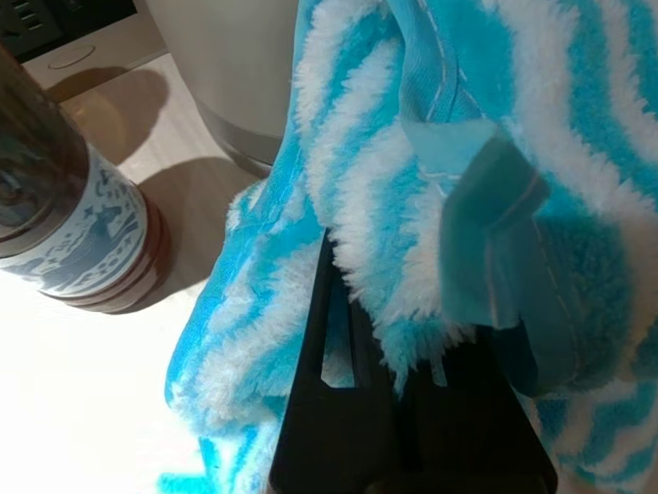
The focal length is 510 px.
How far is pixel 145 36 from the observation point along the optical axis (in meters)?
0.337

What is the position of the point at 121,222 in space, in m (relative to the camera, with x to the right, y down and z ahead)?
(-0.093, -0.011, 0.230)

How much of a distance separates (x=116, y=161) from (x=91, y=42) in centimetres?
9.0

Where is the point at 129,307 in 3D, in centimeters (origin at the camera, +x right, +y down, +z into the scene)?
(-10.7, 3.3, 27.7)

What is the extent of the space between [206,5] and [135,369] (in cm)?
18.1

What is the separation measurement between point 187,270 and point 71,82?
15.2 cm

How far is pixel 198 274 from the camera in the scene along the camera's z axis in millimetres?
282

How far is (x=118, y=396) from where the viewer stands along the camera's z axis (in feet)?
0.865

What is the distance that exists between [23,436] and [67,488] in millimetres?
36

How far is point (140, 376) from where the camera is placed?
0.873 feet

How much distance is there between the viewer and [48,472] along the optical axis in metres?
0.254

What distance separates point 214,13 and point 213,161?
124 millimetres

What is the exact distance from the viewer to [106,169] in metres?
0.215

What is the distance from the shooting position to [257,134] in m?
0.252

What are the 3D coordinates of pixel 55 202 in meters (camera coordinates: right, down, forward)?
(-0.101, -0.016, 0.190)

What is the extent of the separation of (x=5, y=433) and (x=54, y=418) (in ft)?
0.084

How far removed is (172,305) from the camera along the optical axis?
0.278 meters

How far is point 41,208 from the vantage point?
7.36 inches
